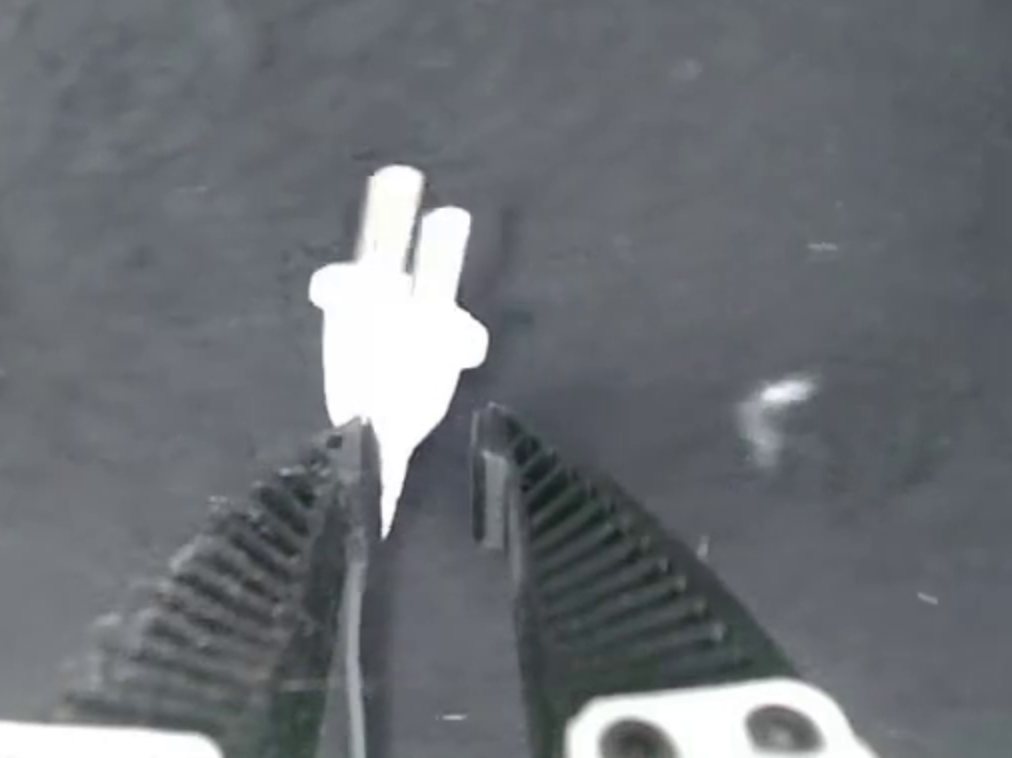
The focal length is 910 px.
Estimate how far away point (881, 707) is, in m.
0.161
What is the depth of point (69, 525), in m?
0.139
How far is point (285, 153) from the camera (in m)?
0.118
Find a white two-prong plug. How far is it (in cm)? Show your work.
Pixel: (401, 345)
Opposite edges: (322, 361), (486, 337)
Size in pixels = sqrt((486 - 322)^2 + (361 - 337)^2) = 166 px
True size: about 2.3 cm
Distance from the camera = focal length * true size / size in pixels = 910 * 2.3 / 166 = 12.6 cm
